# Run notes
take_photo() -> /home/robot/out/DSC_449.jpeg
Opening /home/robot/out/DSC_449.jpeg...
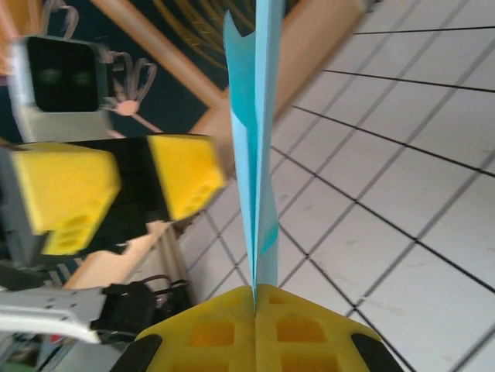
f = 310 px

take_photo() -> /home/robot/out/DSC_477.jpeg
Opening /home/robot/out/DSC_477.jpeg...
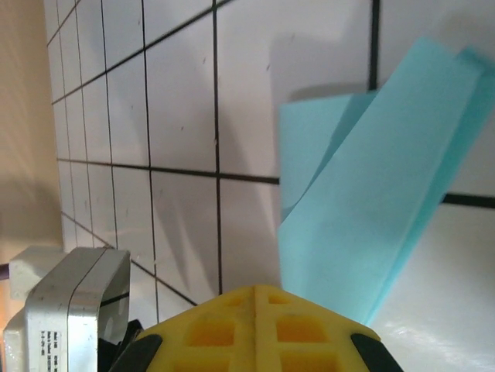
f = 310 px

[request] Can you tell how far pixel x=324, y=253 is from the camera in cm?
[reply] 13.8 cm.
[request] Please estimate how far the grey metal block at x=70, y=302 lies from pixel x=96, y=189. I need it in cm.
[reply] 32.3 cm.
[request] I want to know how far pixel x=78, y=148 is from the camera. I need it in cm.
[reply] 44.3 cm.
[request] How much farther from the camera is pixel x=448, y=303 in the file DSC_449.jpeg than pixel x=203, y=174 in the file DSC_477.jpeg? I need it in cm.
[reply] 7.6 cm.
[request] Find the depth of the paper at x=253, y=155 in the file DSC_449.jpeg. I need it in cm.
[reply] 8.9 cm.
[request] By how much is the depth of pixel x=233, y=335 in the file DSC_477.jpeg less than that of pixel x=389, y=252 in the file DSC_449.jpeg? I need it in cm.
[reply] 28.1 cm.
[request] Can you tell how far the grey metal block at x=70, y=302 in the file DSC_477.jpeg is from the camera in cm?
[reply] 10.2 cm.
